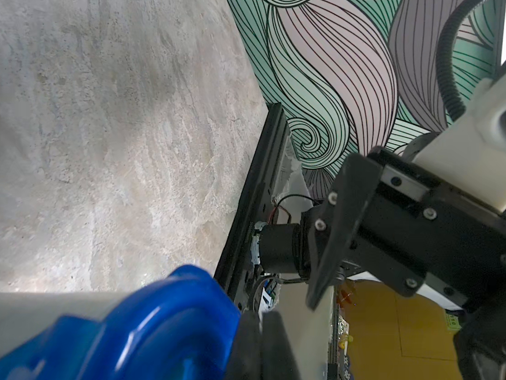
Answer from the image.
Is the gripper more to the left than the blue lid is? no
